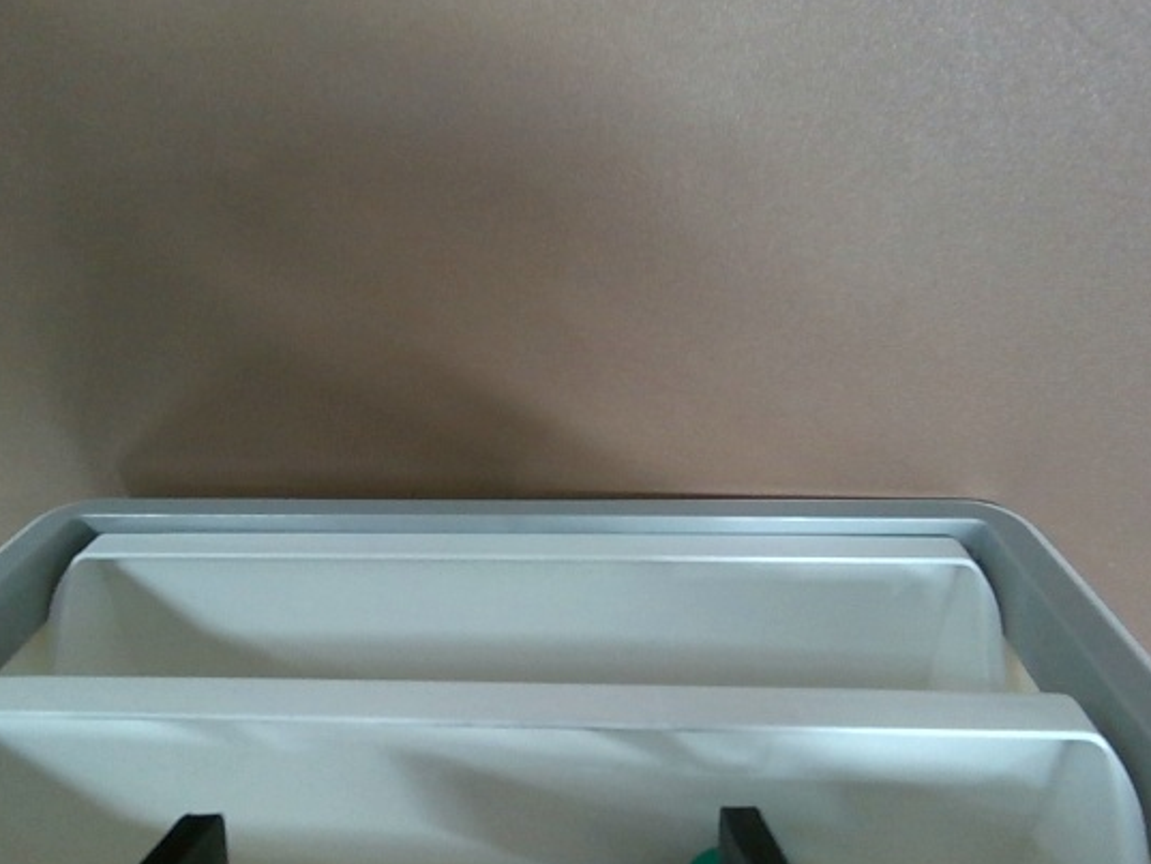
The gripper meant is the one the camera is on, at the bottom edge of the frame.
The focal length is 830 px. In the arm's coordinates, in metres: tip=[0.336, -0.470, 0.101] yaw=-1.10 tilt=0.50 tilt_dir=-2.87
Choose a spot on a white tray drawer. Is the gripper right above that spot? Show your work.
White tray drawer: at (483, 732)
Where the gripper would land: (488, 782)
Gap right in the image: about 0.000 m
Gap up in the image: about 0.013 m
Image right, in the arm's axes = (cos(yaw), sin(yaw)) = (cos(-1.10), sin(-1.10)) = (0.454, -0.891)
Image up, in the arm's axes = (-sin(yaw), cos(yaw)) = (0.891, 0.454)
Move = gap right * image right + gap up * image up = 0.000 * (0.454, -0.891) + 0.013 * (0.891, 0.454) = (0.012, 0.006) m
Target = tip + move = (0.336, -0.470) + (0.012, 0.006) = (0.348, -0.464) m
Distance to move = sqrt(0.012^2 + 0.006^2) = 0.013 m
Lined up (within 0.02 m)? 0.013 < 0.02, so yes
